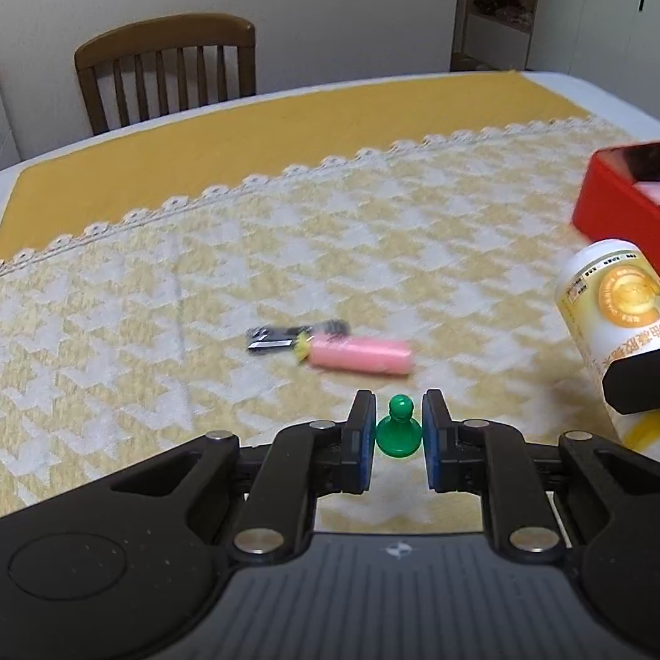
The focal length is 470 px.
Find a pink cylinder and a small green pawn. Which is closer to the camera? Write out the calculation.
Pink cylinder: pixel (358, 355), depth ≈ 24.0 cm
Small green pawn: pixel (397, 429), depth ≈ 14.5 cm
Comparison: 14.5 < 24.0
Answer: small green pawn
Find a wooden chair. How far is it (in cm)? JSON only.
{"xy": [167, 66], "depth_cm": 92.3}
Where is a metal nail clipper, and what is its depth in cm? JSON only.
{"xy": [277, 338], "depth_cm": 25.1}
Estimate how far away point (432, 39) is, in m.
1.311
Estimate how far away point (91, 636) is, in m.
0.034
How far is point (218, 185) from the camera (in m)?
0.368
